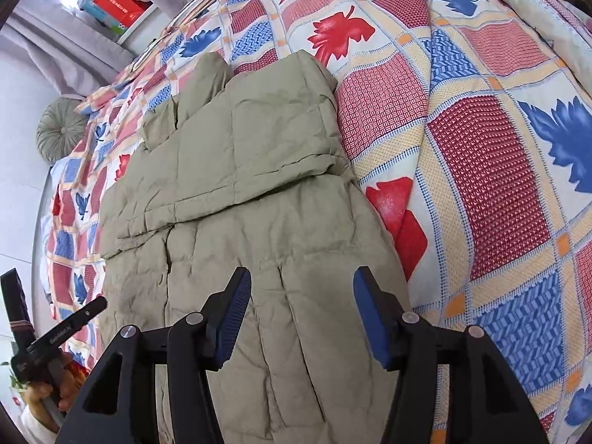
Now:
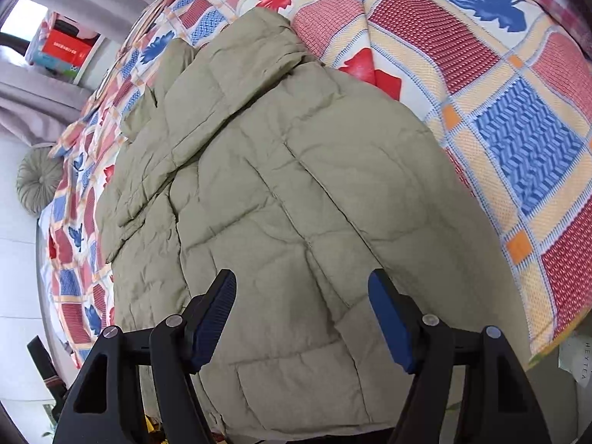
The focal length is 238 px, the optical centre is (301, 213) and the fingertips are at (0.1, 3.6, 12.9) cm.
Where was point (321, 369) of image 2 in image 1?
out of view
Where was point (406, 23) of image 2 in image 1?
[467, 151]
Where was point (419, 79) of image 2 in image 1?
[444, 252]
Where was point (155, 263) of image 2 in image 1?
[143, 299]
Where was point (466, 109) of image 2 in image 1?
[476, 301]
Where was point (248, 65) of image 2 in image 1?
[270, 143]
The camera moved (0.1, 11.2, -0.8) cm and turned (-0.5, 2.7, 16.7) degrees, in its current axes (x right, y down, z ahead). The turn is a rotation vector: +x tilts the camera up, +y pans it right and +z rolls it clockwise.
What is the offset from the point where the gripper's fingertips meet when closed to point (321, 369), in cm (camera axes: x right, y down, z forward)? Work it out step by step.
Same point in image 1: out of view, so can't triangulate
Depth by eye ≈ 14.1 cm
Right of the camera ≈ 1.5 cm
Down from the camera ≈ 11.0 cm
From the fingertips = (right, down, depth) - fingertips = (1.5, 11.0, 14.1) - (0.1, 3.6, 12.9) = (1.4, 7.4, 1.2) cm
Would closing now pinch that exact spot? no
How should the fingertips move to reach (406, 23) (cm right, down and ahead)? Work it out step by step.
Same point in image 1: (467, 151)
Lens distortion: too large to triangulate
Depth by eye ≈ 16.4 cm
Right of the camera ≈ 10.7 cm
Down from the camera ≈ -19.3 cm
From the fingertips = (right, down, depth) - fingertips = (10.7, -19.3, 16.4) - (0.1, 3.6, 12.9) = (10.6, -22.9, 3.5) cm
Would closing now pinch that exact spot? no
